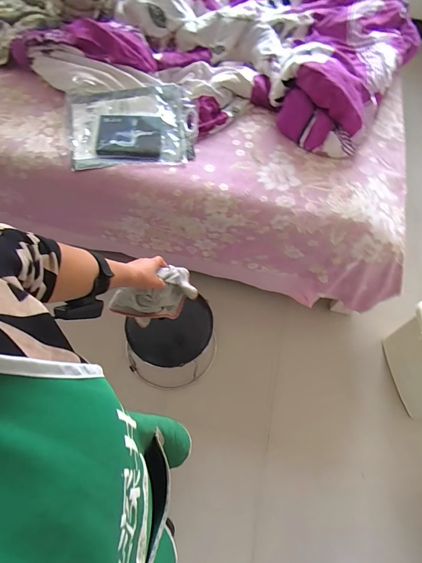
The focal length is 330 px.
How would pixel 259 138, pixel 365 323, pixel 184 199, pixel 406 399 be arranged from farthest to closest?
pixel 365 323 → pixel 406 399 → pixel 259 138 → pixel 184 199

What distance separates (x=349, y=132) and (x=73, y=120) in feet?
2.950

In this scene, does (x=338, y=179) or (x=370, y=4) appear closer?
(x=338, y=179)

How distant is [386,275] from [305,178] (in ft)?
1.372

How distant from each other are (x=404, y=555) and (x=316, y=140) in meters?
1.273

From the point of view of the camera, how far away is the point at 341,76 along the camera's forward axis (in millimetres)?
1001

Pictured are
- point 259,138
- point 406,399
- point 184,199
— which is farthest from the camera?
point 406,399

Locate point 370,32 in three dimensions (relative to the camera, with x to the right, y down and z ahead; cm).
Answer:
(62.7, -97.4, 129.7)

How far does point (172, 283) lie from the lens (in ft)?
2.360

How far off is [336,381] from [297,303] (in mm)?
332

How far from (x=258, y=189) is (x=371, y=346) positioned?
0.820 metres

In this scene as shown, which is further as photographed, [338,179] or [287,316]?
[287,316]

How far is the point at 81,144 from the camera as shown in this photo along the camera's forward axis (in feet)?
3.524

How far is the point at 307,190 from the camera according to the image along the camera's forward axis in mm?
1021

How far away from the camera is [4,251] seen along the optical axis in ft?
0.850

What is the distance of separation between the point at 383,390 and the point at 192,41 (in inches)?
58.63

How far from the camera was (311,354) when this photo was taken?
1.266 meters

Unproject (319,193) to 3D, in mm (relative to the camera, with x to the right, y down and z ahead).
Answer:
(333, -270, 1016)

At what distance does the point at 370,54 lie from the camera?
120.4 cm

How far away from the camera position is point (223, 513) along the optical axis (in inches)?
43.99

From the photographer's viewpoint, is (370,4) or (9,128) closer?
(9,128)

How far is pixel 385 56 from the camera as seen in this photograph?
3.827ft

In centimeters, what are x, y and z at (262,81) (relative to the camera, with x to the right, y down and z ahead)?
(17.8, -69.5, 115.0)
